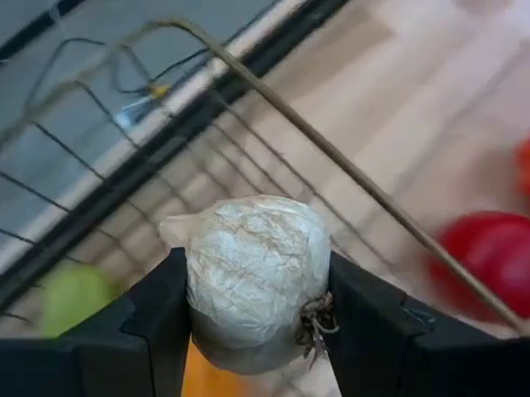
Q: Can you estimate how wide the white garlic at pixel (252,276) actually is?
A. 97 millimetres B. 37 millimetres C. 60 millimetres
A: B
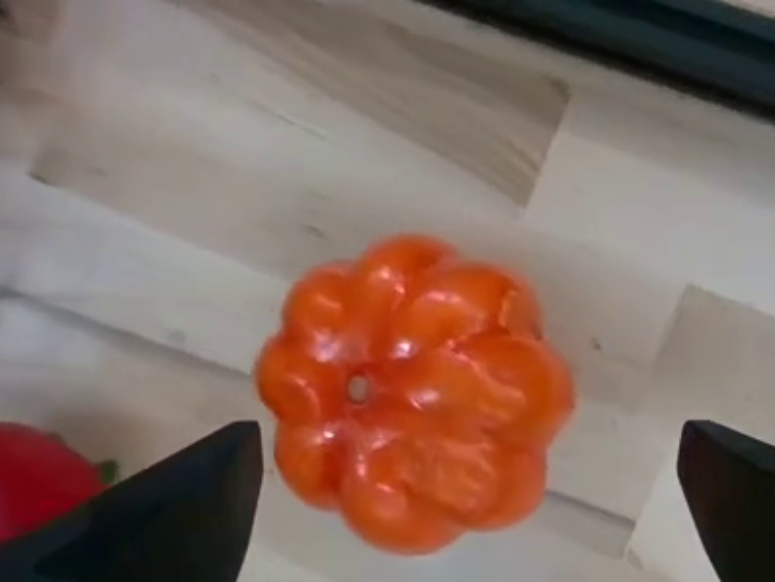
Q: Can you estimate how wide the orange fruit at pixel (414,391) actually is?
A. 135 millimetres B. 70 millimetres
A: B
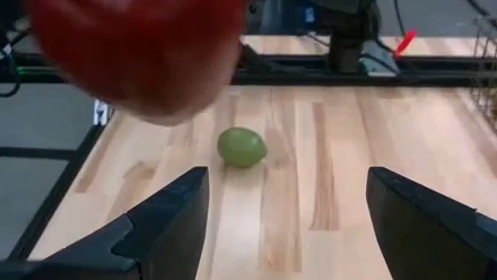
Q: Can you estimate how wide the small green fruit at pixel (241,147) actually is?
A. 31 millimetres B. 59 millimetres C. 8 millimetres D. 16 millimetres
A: B
